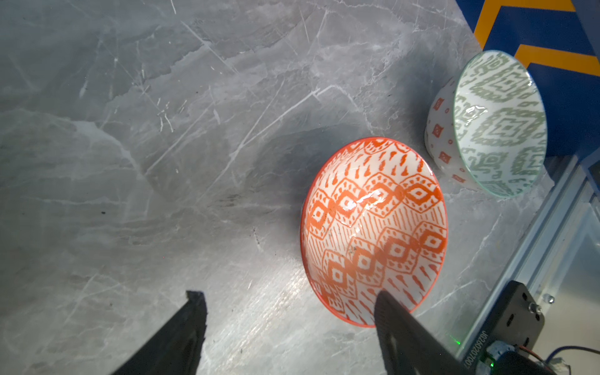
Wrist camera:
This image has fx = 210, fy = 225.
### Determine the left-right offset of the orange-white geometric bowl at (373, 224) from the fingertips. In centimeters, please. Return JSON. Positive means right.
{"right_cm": 7.4}

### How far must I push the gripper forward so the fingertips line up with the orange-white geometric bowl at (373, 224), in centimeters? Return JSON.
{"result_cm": 8.9}

